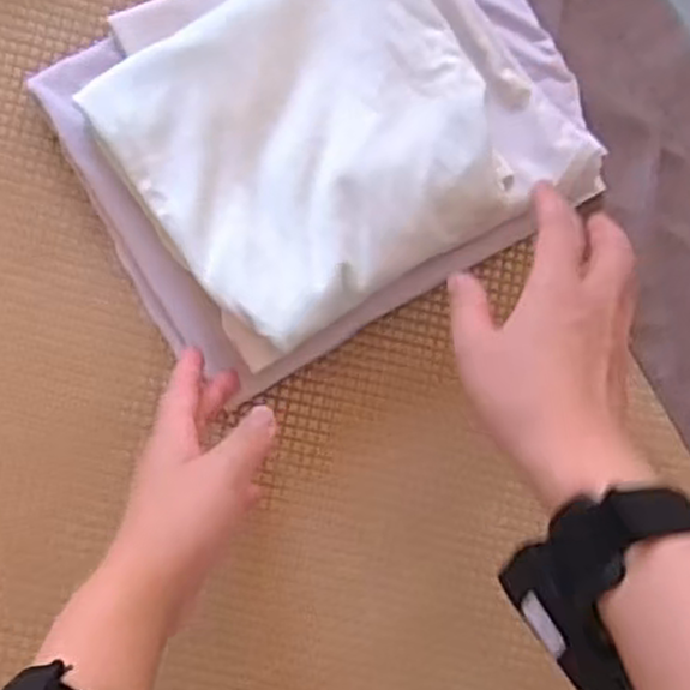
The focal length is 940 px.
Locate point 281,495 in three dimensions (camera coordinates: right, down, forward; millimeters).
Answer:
(-34, 80, 495)

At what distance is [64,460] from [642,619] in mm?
297

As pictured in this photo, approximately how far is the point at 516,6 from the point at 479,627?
33.8 cm

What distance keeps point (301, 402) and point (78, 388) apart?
11.9 centimetres

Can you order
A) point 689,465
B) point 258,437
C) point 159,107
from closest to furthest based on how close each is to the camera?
point 258,437 → point 159,107 → point 689,465

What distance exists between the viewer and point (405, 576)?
0.495 m

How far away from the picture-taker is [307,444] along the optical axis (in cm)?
50.2

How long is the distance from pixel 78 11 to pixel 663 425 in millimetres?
400

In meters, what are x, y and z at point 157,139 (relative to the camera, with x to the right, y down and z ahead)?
(-0.094, -0.102, 0.467)

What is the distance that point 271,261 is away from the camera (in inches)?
18.30

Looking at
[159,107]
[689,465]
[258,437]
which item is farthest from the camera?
[689,465]

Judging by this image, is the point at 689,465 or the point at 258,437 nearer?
the point at 258,437

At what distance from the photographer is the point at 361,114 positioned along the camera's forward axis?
47.8 centimetres

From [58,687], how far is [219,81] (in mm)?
306

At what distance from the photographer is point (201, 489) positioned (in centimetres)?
37.3

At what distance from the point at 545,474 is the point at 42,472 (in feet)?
0.862

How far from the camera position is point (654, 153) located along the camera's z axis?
0.565m

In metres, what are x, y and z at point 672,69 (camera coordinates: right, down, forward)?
(0.190, -0.160, 0.572)

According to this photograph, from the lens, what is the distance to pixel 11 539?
1.544ft

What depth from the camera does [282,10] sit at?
19.16 inches

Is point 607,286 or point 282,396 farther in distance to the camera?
point 282,396

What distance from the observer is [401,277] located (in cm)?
48.7

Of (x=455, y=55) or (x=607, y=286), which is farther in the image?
(x=455, y=55)
